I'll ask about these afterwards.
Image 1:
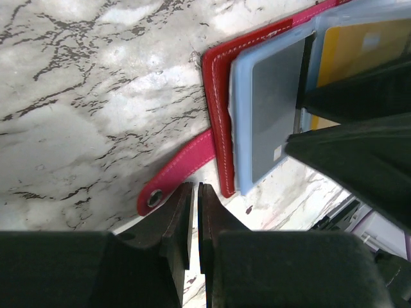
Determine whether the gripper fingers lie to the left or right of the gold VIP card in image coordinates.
left
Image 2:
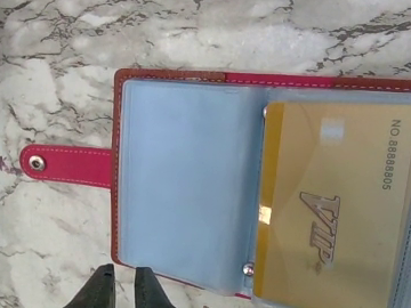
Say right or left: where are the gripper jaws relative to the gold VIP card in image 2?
left
